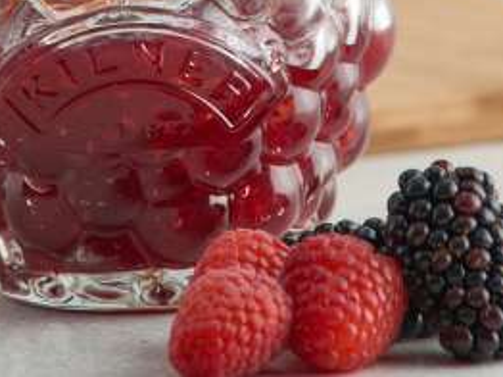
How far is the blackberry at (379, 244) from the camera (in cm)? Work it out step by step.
Opposite edges: (305, 229), (430, 336)
Actual size ≈ 2.9 cm
Size in the image = √((430 - 305)² + (336 - 229)²) = 165 px
Focal length ≈ 4310 px
Depth = focal length · actual size / size in the image = 4310 · 2.9 / 165 = 75.8 cm
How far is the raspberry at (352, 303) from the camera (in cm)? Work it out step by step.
Opposite edges: (341, 234), (341, 373)
Actual size ≈ 2.4 cm
Size in the image = 373 - 234 = 139 px
Depth = focal length · actual size / size in the image = 4310 · 2.4 / 139 = 74.4 cm
